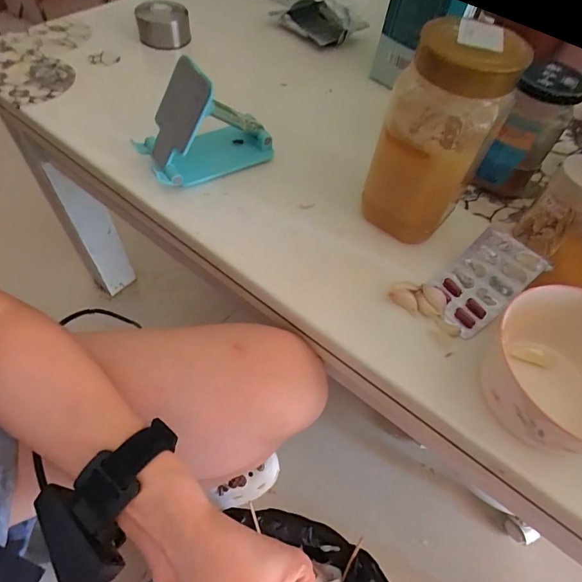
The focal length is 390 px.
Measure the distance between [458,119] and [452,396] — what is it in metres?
0.195

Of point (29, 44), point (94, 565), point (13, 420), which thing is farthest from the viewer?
point (29, 44)

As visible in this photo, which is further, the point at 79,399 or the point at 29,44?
the point at 29,44

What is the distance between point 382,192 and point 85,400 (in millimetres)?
286

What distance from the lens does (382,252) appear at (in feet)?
1.166

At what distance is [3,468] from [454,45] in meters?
0.440

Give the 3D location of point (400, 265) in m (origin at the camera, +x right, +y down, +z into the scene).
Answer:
(0.097, -0.022, 0.348)

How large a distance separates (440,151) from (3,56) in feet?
1.769

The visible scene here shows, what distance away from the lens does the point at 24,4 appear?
58.36 inches

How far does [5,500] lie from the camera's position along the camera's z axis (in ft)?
0.988

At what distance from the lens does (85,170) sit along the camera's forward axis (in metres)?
0.418

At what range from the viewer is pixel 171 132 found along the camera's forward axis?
1.244ft

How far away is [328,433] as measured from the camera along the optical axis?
0.725 metres

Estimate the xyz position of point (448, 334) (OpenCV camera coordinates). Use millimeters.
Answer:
(126, 35, 315)

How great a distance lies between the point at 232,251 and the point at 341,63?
1.446ft

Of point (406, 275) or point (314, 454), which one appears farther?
point (314, 454)

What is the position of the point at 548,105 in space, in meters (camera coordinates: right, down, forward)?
(0.227, -0.163, 0.347)

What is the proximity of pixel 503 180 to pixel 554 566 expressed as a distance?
661 mm

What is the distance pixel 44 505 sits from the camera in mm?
263

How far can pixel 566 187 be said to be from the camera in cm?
32.0

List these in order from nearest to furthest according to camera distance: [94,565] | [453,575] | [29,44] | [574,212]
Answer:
1. [94,565]
2. [574,212]
3. [29,44]
4. [453,575]

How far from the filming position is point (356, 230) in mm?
372
